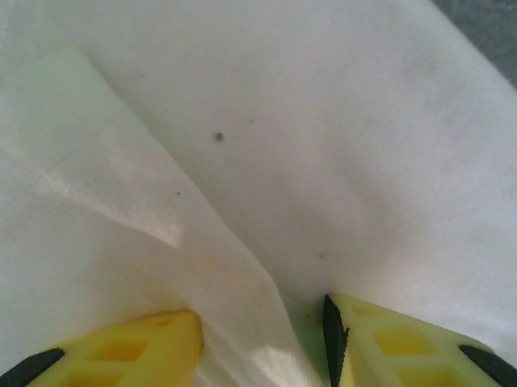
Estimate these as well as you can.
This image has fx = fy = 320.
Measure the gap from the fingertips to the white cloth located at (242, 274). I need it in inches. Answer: 0.7 in
